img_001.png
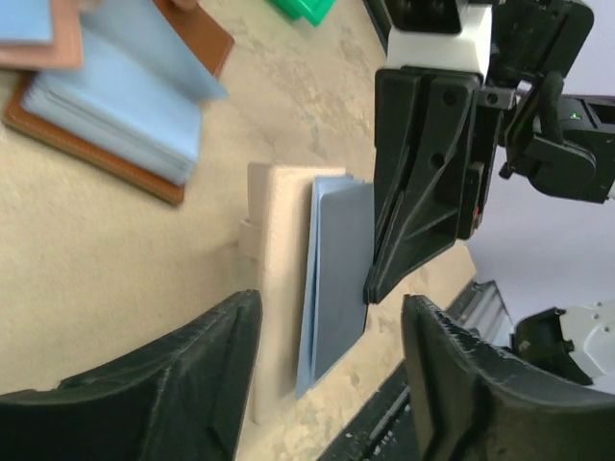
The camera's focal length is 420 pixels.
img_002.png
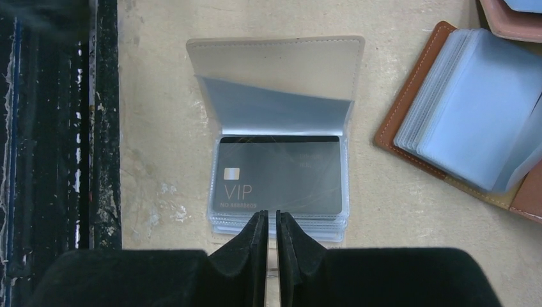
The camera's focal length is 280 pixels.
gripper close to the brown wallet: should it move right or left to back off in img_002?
Left
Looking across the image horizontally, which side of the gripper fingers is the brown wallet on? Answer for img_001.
Left
